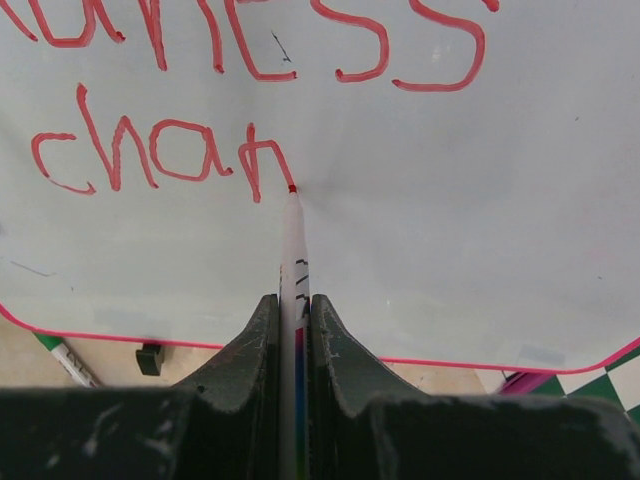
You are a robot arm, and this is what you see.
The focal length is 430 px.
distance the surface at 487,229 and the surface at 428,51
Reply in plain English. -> The 3D distance between the surface at 487,229 and the surface at 428,51 comes to 9.4 cm.
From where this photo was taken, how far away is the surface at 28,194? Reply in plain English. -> The depth at the surface at 28,194 is 19.1 cm.
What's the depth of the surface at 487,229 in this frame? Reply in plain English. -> Along the camera's viewing axis, the surface at 487,229 is 19.8 cm out.
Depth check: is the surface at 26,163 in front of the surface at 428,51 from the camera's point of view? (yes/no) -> no
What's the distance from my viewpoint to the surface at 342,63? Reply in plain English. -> The surface at 342,63 is at a depth of 13.7 cm.
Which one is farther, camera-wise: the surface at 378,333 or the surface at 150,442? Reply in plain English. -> From the camera's viewpoint, the farther of the surface at 378,333 and the surface at 150,442 is the surface at 378,333.
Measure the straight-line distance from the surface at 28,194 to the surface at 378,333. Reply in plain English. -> From the surface at 28,194 to the surface at 378,333 it is 21.1 cm.
